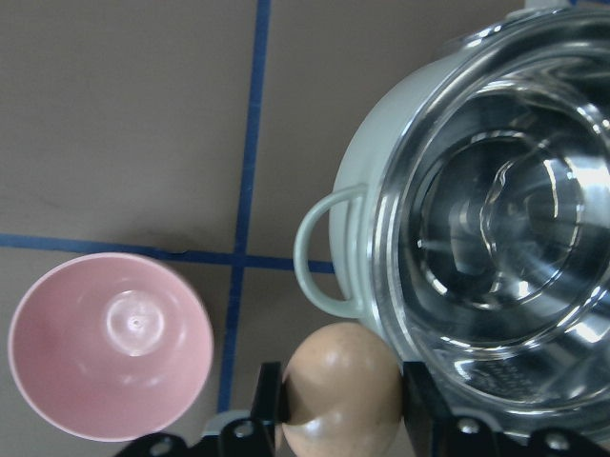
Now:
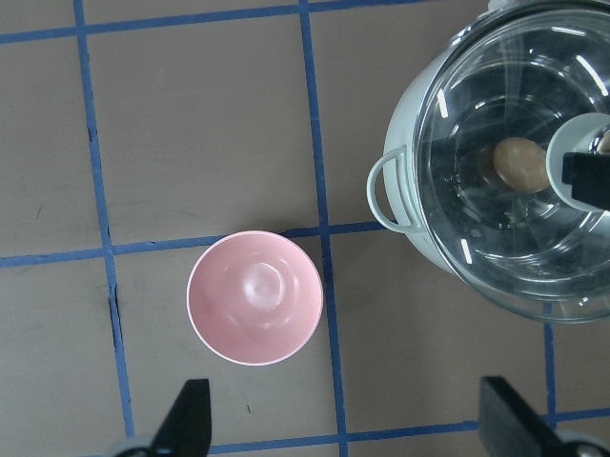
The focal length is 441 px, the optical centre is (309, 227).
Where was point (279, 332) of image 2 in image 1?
[148, 392]
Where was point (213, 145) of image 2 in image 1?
[101, 111]
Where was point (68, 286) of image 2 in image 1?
out of view
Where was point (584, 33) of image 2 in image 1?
out of view
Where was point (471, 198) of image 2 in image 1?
[439, 260]
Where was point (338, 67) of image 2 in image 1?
[300, 41]
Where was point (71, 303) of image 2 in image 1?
out of view
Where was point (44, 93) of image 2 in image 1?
out of view
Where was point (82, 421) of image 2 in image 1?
out of view
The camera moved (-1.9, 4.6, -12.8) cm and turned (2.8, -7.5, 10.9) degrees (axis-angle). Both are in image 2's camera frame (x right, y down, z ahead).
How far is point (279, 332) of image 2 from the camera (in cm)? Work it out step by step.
Match in image 1: (148, 392)
Lens distortion: small
Corrected for the turn = (148, 392) rotated by (-2.8, 7.5, -10.9) degrees = (243, 433)
Shift in y = 433 - 332 = 101 px
Pixels from centre = 433 - 227 = 206 px
Depth = (focal length * move down - pixels from centre * move ahead) / shift = (441 * 4.6 - 206 * (-12.8)) / 101 = (2028.6 - (-2636.8)) / 101 = 4665.4 / 101 = 46.2 cm
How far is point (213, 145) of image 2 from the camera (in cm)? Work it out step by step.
Match in image 1: (101, 111)
Lens distortion: small
Corrected for the turn = (101, 111) rotated by (-2.8, 7.5, -10.9) degrees = (154, 173)
Shift in x = 154 - 213 = -59 px
Pixels from centre = 154 - 309 = -155 px
Depth = (focal length * move right - pixels from centre * move ahead) / shift = (441 * (-1.9) - (-155) * (-12.8)) / (-59) = (-837.9 - 1984) / (-59) = -2821.9 / (-59) = 47.8 cm
